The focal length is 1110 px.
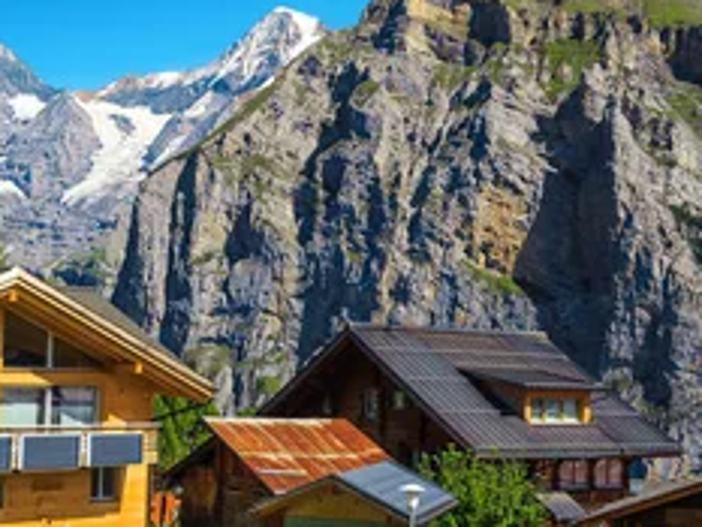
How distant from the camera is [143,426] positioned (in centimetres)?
3517

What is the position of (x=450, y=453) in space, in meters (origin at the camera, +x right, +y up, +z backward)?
(4.07, -7.85, -45.53)

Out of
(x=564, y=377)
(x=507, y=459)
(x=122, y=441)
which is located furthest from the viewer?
(x=564, y=377)

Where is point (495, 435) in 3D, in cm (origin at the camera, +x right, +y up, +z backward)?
(653, -785, -5038)

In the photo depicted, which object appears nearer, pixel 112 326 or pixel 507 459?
pixel 112 326

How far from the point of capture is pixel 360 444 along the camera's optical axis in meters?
49.3

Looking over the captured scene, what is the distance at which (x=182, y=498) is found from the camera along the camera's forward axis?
47725mm

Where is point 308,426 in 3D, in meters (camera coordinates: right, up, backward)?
(-1.88, -7.24, -48.73)

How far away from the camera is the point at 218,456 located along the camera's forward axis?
150 feet

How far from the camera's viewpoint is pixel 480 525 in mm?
43091

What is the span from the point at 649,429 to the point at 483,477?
18.5 m

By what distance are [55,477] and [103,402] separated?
9.09 feet

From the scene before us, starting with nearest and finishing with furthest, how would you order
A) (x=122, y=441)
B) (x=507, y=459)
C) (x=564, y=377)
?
(x=122, y=441) < (x=507, y=459) < (x=564, y=377)

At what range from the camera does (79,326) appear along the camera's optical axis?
33521mm

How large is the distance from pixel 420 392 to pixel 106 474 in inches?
766

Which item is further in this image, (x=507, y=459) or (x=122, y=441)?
(x=507, y=459)

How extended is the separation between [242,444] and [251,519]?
3066 mm

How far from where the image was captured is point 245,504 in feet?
145

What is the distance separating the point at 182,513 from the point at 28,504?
51.0ft

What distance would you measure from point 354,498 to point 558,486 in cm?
2416

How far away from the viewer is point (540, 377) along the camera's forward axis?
5603cm

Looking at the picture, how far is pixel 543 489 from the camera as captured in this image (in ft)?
167
